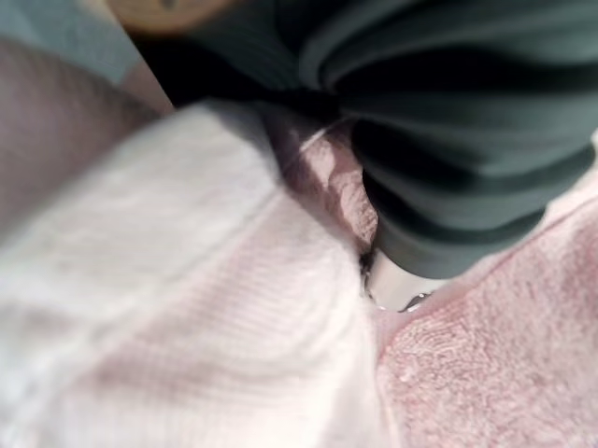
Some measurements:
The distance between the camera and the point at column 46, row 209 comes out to 9.0cm.
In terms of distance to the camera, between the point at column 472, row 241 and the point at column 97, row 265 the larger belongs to the point at column 97, row 265.
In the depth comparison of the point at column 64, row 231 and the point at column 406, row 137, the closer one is the point at column 406, row 137.
